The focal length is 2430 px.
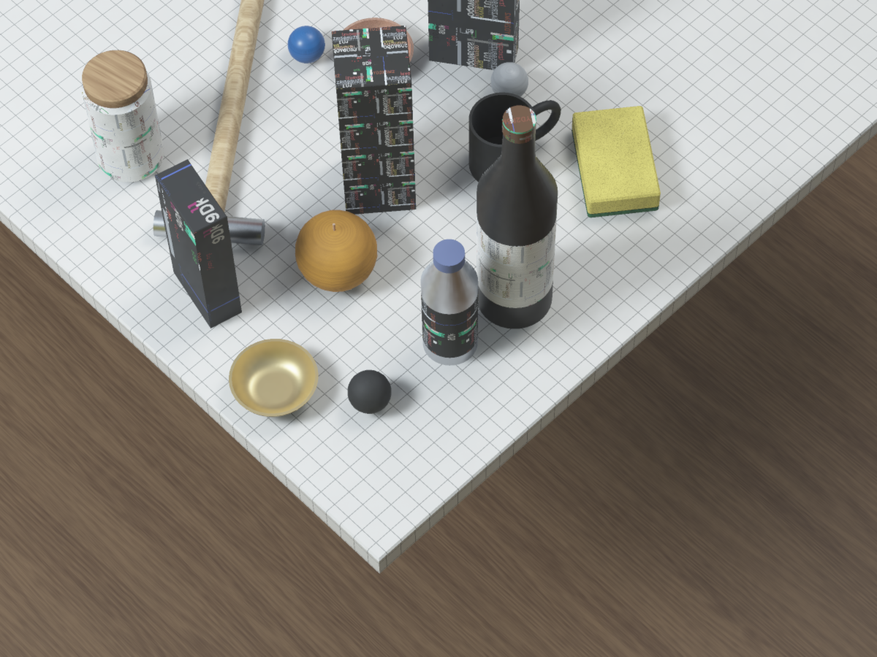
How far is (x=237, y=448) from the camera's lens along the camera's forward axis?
3172mm

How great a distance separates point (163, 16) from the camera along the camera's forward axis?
262.2 cm

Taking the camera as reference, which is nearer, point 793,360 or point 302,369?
point 302,369

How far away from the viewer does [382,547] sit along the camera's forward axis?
229.1cm

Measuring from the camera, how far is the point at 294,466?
2337mm

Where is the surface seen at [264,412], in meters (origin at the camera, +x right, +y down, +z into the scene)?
(-0.168, 0.081, 2.357)

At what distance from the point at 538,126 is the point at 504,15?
0.124 meters

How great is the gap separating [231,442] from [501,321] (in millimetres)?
854

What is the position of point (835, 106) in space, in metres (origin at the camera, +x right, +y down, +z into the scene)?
(0.416, -0.233, 2.550)

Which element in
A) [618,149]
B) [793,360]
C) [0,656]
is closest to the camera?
[618,149]

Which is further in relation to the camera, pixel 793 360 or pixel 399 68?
pixel 793 360

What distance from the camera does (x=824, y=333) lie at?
128.03 inches

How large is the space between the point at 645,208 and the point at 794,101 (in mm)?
214

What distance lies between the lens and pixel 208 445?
3174mm

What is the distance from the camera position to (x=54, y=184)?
8.236 ft

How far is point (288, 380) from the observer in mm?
2381

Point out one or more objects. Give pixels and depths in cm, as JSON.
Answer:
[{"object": "bottle", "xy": [516, 228], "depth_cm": 225.9}, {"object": "jar", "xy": [122, 116], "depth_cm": 240.7}]

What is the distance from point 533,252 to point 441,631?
86.6 cm
